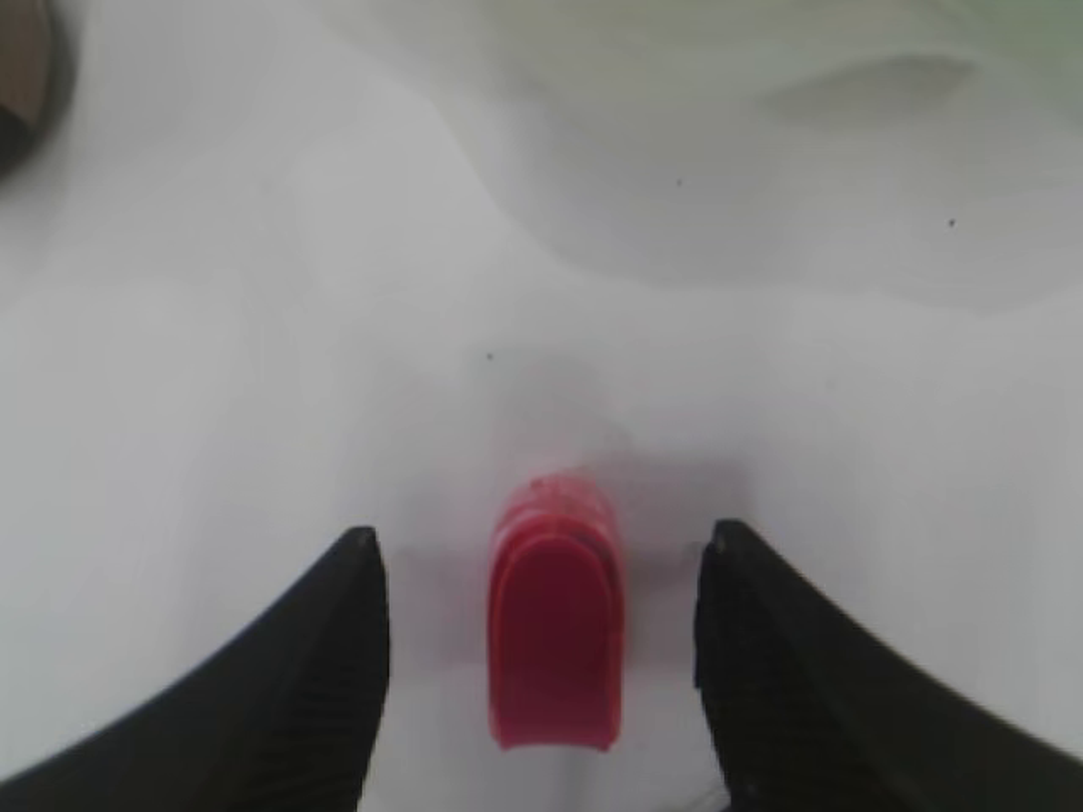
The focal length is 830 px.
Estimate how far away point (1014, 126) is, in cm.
14.3
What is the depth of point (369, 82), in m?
0.148
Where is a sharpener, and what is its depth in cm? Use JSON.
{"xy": [557, 635], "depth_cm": 11.4}
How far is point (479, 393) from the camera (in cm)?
14.7
